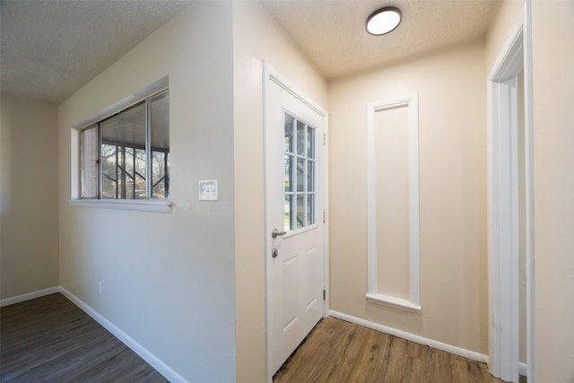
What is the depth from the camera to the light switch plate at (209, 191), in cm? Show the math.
Edges: (208, 179), (208, 201)
Physical size across the view ~ 12.2 cm
Apparent size = 201 - 179 = 22 px
Focal length ~ 220 px
Distance from the camera = focal length * physical size / apparent size = 220 * 12.2 / 22 = 122.0 cm
